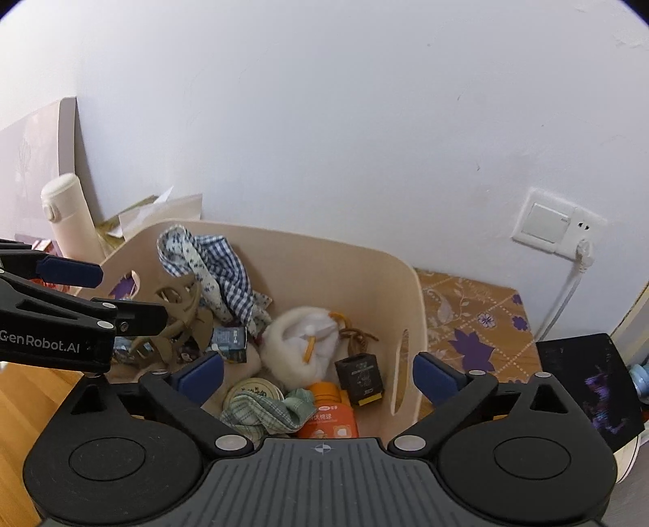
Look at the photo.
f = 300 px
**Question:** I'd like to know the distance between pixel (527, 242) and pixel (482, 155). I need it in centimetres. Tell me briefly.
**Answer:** The distance is about 15 centimetres.

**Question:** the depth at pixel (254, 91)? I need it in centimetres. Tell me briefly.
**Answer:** Depth: 31 centimetres.

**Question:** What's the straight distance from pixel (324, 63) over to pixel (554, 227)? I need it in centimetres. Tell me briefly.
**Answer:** It's about 37 centimetres.

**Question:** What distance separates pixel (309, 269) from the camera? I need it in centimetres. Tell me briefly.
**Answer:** Pixel (309, 269) sits about 30 centimetres away.

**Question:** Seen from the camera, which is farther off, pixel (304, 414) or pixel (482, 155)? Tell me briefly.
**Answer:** Pixel (482, 155), by depth.

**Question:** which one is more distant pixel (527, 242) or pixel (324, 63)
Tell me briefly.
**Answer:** Pixel (527, 242) is the farther one.

